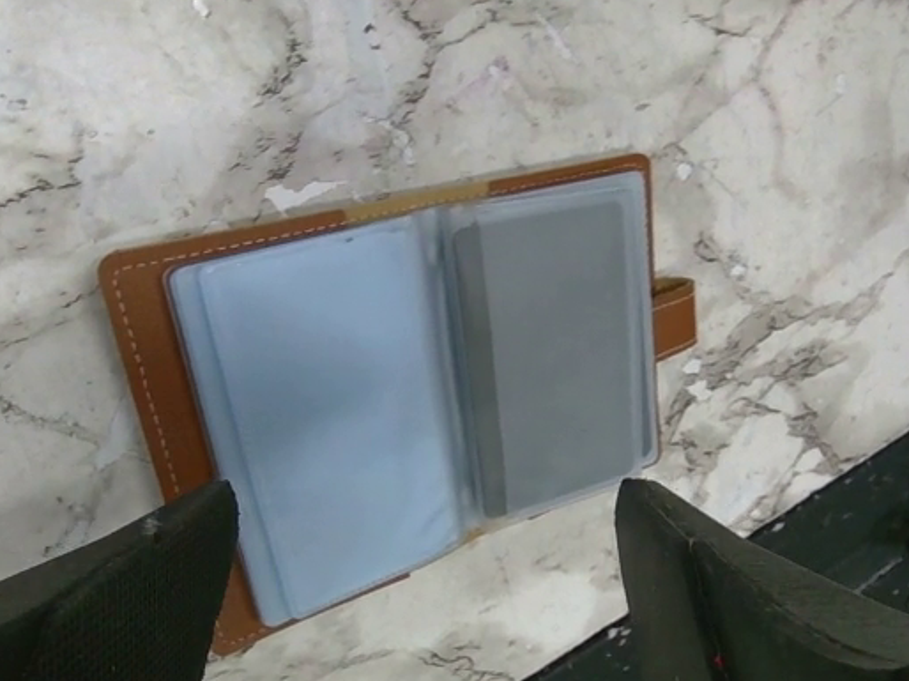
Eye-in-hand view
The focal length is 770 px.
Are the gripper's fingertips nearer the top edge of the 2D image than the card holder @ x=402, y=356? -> No.
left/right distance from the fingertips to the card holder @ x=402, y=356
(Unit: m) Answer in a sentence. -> It comes to 0.008 meters left.
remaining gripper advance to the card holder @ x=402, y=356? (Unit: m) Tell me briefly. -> 0.053 meters from the fingertips.
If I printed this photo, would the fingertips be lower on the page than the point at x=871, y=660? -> No.
